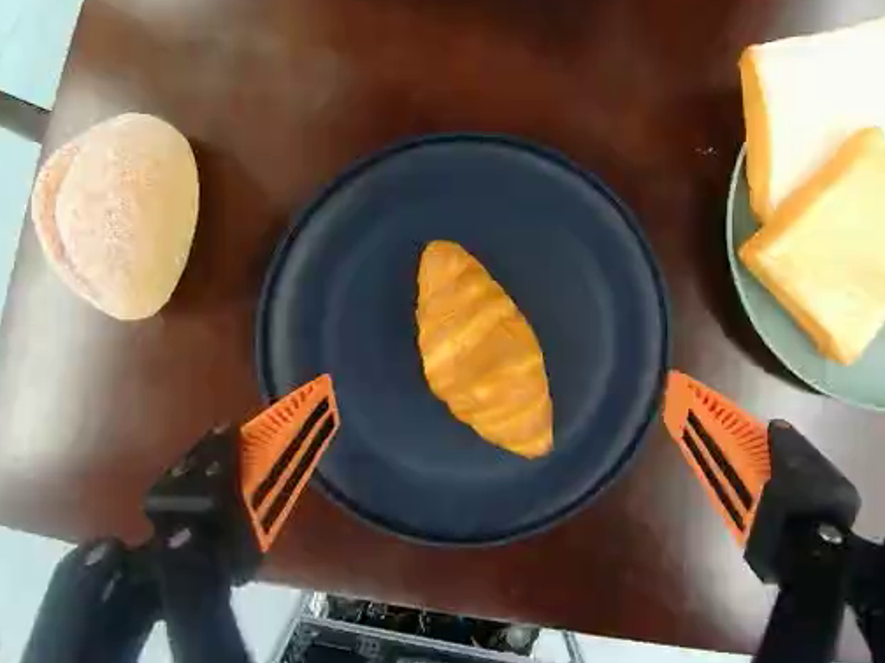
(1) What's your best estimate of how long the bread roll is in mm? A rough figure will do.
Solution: Looks like 105 millimetres.
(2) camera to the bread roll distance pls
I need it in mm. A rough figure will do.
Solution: Close to 207 millimetres.
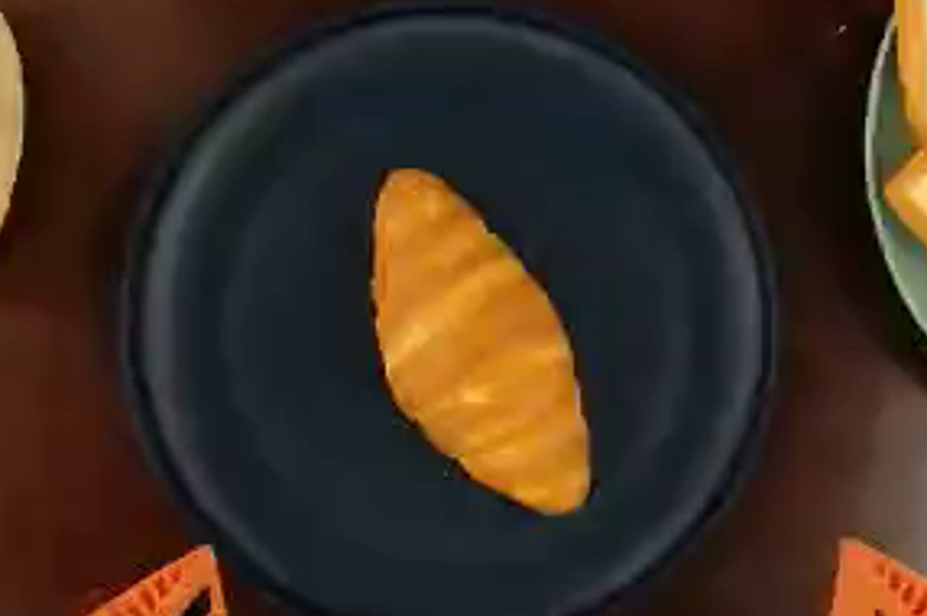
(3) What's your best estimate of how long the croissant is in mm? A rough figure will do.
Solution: Looks like 142 millimetres.
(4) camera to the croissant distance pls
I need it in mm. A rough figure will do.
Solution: Close to 277 millimetres.
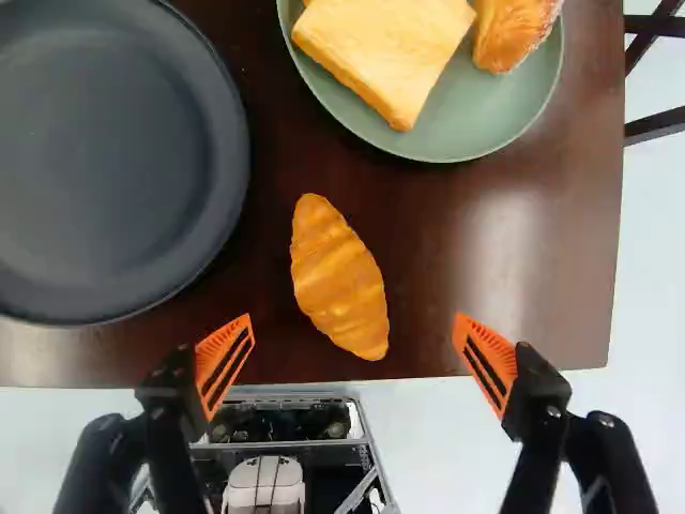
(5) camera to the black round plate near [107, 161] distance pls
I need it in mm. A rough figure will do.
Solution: Close to 187 millimetres.
